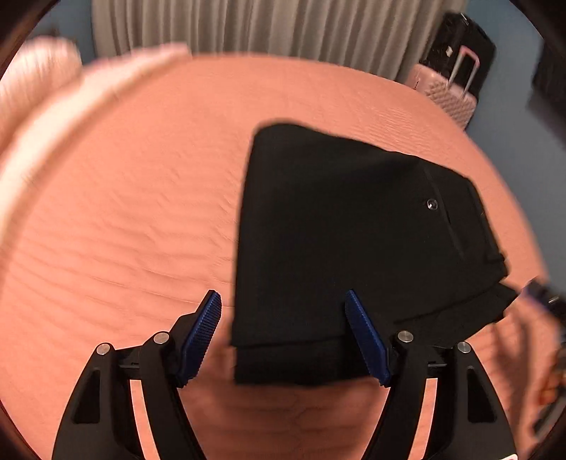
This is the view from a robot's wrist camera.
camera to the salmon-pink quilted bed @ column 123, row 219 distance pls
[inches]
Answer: Maybe 6.3 in.
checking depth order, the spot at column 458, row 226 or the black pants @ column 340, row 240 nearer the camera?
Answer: I'd say the black pants @ column 340, row 240.
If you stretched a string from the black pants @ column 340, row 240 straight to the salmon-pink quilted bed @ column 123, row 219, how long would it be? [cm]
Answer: They're about 19.1 cm apart.
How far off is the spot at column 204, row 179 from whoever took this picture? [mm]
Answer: Roughly 195 mm.
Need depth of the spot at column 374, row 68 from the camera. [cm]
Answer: I'd estimate 106.7 cm.
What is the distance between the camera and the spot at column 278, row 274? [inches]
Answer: That's 5.8 in.
